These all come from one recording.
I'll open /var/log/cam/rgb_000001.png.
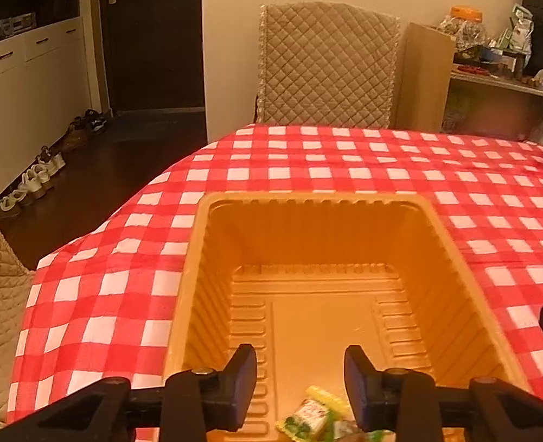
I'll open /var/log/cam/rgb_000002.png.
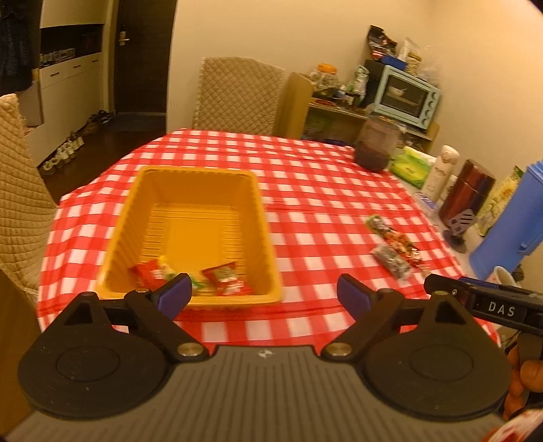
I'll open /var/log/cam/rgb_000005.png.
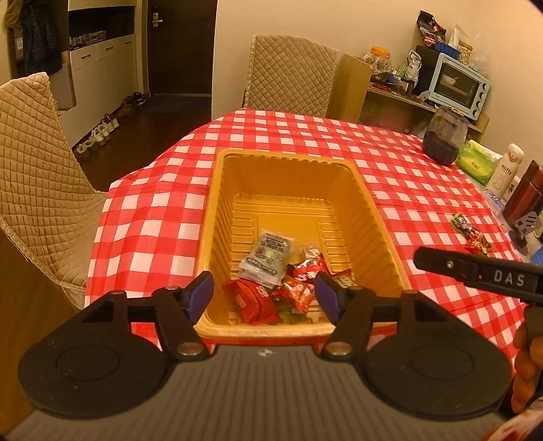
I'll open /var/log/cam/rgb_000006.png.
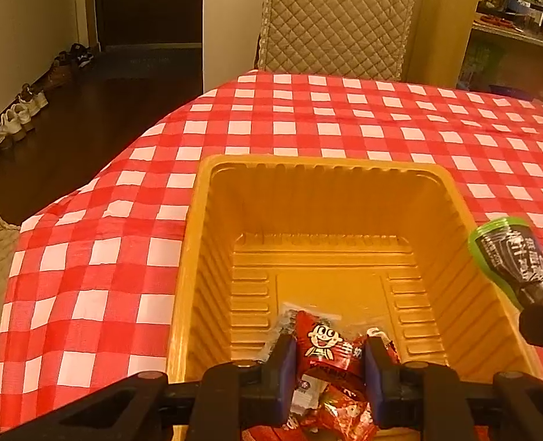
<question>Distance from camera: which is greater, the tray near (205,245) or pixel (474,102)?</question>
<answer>Pixel (474,102)</answer>
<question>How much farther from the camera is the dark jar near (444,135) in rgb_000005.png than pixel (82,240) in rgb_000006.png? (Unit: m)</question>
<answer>0.20 meters</answer>
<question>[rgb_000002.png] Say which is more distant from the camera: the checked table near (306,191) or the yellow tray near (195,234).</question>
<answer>The checked table</answer>
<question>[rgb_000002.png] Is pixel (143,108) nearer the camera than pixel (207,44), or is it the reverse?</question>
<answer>Pixel (207,44)</answer>
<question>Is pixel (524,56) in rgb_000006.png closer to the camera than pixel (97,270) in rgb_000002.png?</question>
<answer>No</answer>
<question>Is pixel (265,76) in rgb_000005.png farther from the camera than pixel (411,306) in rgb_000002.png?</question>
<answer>Yes</answer>
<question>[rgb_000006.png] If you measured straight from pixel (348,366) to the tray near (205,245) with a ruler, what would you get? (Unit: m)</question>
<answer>About 0.18 meters</answer>
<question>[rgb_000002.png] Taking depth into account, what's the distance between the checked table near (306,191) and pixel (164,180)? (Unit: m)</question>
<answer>About 0.31 meters</answer>
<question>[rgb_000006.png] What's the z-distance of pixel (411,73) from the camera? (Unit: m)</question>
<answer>About 1.40 meters</answer>
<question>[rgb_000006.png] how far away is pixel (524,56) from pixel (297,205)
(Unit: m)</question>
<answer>About 1.44 meters</answer>
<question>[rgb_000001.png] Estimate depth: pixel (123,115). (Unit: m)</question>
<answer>About 3.09 meters</answer>
